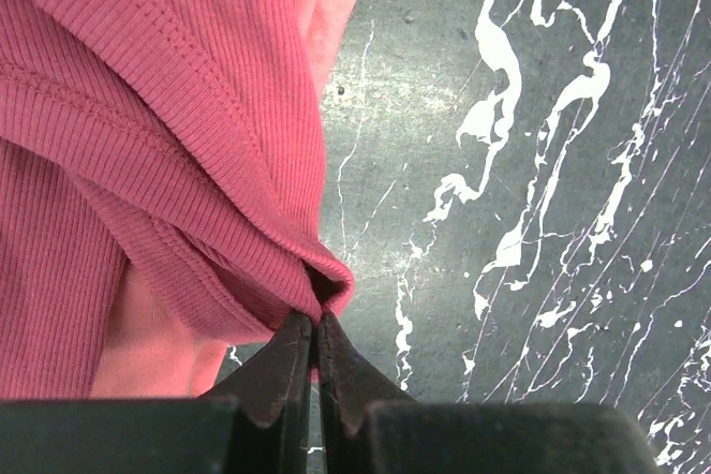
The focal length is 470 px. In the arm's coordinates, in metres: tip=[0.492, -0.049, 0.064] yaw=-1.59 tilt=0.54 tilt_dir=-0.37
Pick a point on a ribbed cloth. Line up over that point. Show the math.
Ribbed cloth: at (100, 133)
Spot straight below the gripper: (291, 261)
Offset right in the picture ≈ -0.051 m
Offset up in the picture ≈ 0.060 m
Picture right, in the arm's axes = (cos(yaw), sin(yaw)) = (cos(-1.59), sin(-1.59)) = (-0.019, -1.000)
Picture up, in the arm's axes = (-sin(yaw), cos(yaw)) = (1.000, -0.019)
Move = offset right × picture right + offset up × picture up = -0.051 × (-0.019, -1.000) + 0.060 × (1.000, -0.019) = (0.061, 0.050) m
New position = tip + move = (0.492, -0.049) + (0.061, 0.050) = (0.553, 0.001) m
Distance to move = √(0.061² + 0.050²) = 0.079 m
Lined up to begin with (within 0.02 m)? 0.079 ≥ 0.02, so no
